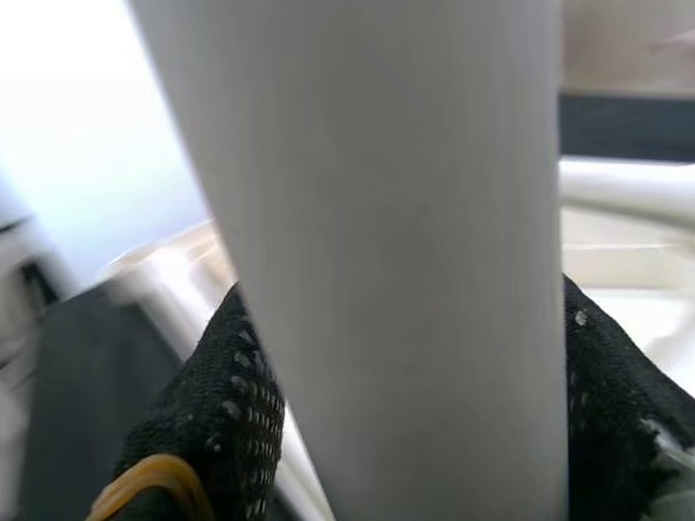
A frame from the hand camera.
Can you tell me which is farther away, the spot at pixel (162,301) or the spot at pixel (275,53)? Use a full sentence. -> Between the spot at pixel (162,301) and the spot at pixel (275,53), the greater distance from the camera belongs to the spot at pixel (162,301).
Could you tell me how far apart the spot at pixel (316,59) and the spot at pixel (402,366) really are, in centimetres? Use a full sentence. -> The estimated distance from the spot at pixel (402,366) to the spot at pixel (316,59) is 3 cm.
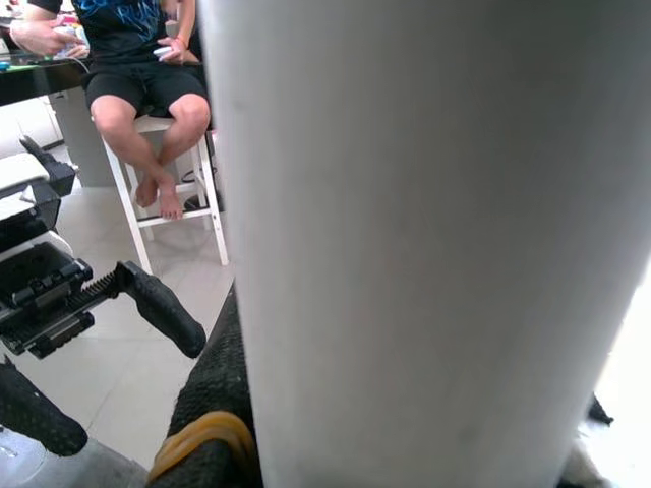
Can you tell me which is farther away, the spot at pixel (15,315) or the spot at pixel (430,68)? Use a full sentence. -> Between the spot at pixel (15,315) and the spot at pixel (430,68), the greater distance from the camera belongs to the spot at pixel (15,315).
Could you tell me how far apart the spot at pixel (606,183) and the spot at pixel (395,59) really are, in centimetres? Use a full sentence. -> The estimated distance from the spot at pixel (395,59) to the spot at pixel (606,183) is 3 cm.
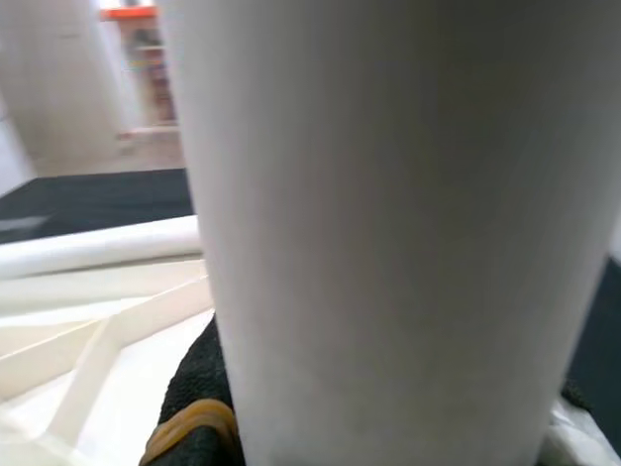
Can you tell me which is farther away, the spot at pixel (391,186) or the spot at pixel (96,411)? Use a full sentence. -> Between the spot at pixel (391,186) and the spot at pixel (96,411), the greater distance from the camera belongs to the spot at pixel (96,411).
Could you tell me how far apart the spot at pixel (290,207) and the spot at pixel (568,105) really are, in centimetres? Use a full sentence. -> The estimated distance from the spot at pixel (568,105) to the spot at pixel (290,207) is 3 cm.
